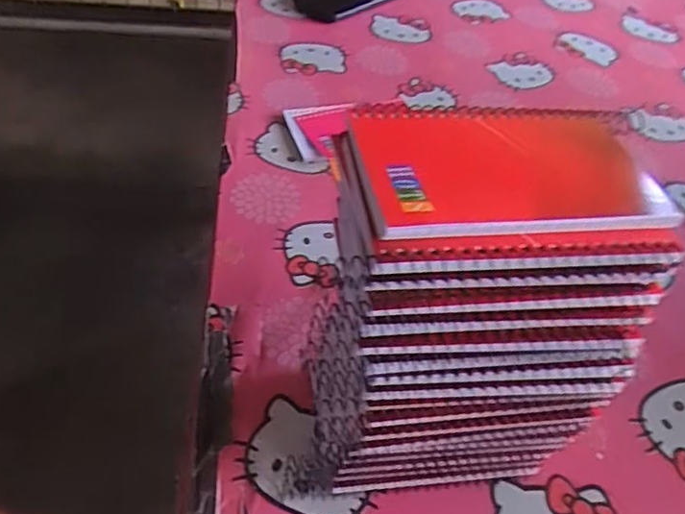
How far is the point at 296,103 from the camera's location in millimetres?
647

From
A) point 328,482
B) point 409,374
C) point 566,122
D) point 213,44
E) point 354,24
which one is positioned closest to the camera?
point 409,374

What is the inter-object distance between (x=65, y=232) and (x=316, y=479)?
1.499 meters

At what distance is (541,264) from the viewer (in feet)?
0.812

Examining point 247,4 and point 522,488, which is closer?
point 522,488

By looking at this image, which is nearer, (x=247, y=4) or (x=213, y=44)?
(x=247, y=4)

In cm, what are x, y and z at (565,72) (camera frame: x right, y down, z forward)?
(27.8, -23.1, 77.3)

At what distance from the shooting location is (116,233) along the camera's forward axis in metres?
1.646

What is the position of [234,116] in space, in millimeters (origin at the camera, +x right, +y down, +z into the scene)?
(-111, -144, 617)

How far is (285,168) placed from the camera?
1.881ft

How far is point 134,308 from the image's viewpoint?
1600 millimetres

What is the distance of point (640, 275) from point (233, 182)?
0.369 metres

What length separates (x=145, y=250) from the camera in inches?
64.17

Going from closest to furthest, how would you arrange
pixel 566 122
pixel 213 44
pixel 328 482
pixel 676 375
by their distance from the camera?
pixel 566 122, pixel 328 482, pixel 676 375, pixel 213 44

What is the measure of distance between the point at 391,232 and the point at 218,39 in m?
1.406

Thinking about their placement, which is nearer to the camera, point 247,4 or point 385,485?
point 385,485

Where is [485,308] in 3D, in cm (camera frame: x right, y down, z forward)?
(6.0, 2.2, 26.0)

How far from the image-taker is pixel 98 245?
163.2cm

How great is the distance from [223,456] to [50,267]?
1.465 meters

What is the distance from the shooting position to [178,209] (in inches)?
64.01

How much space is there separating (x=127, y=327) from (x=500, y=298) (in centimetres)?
150.6

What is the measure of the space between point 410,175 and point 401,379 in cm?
9.5

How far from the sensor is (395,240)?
241mm
